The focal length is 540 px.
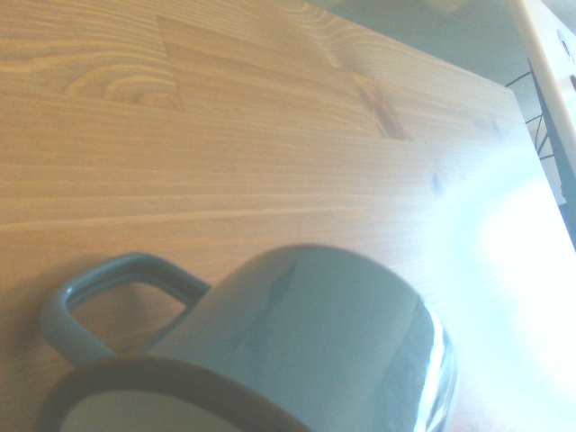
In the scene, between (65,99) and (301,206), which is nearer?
(65,99)

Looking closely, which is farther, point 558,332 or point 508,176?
point 508,176

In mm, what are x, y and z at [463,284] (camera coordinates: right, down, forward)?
(117, 41, 360)

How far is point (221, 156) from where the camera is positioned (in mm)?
228

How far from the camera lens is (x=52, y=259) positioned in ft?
0.52

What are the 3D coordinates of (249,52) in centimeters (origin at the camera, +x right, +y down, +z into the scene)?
(-1.8, -8.4, 26.9)

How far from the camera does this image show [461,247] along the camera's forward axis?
0.38 m

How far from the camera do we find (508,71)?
1291mm

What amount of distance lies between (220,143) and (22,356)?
0.12 m

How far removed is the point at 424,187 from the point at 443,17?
750 mm

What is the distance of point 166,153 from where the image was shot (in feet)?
0.68

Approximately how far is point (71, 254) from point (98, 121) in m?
0.05

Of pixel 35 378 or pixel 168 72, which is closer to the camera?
pixel 35 378

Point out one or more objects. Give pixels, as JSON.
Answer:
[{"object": "mug", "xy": [307, 343]}]

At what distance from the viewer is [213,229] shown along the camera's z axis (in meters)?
0.21

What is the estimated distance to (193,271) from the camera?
196mm

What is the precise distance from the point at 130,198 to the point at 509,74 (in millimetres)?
1313

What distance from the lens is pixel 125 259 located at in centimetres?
16.6
